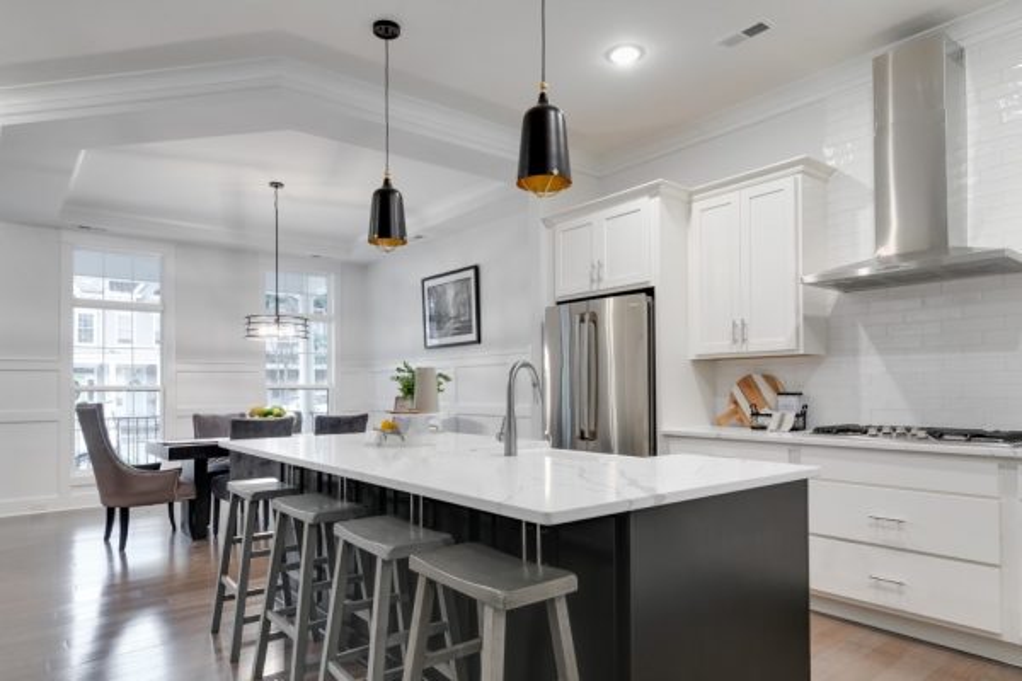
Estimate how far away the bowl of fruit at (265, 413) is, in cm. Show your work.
Edge pixels: (247, 413), (287, 411)
Physical size: about 32.4 cm
Size in the image = sqrt((287 - 247)^2 + (413 - 411)^2) = 40 px
Focal length: about 650 px
Depth = focal length * physical size / size in the image = 650 * 32.4 / 40 = 526.5 cm
